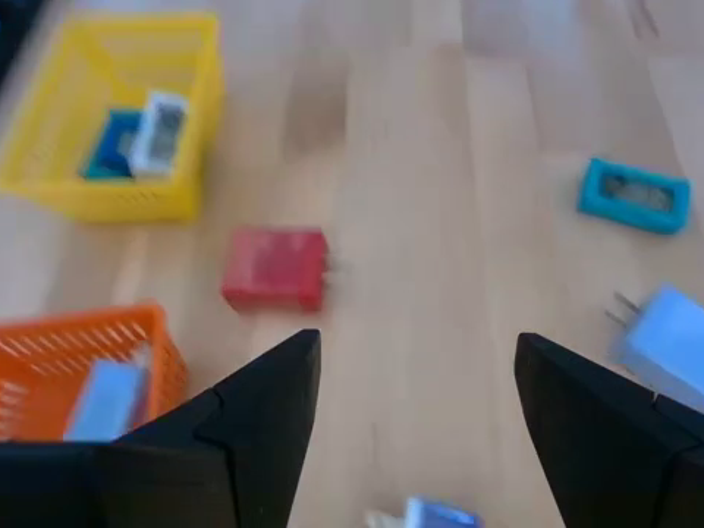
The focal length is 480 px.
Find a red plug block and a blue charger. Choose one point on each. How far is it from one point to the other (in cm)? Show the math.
Red plug block: at (275, 270), depth: about 27.5 cm
Blue charger: at (634, 197), depth: about 30.4 cm
Offset across the image: about 23.0 cm
Depth offset = 30.4 - 27.5 = 2.9 cm
Total distance = sqrt(offset across the image^2 + depth offset^2) = sqrt(23.0^2 + 2.9^2) = 23.2 cm
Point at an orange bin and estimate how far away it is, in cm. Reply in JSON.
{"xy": [11, 368], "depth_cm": 25.5}
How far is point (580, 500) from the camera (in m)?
0.079
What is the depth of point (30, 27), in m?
0.418
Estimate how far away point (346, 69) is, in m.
0.384
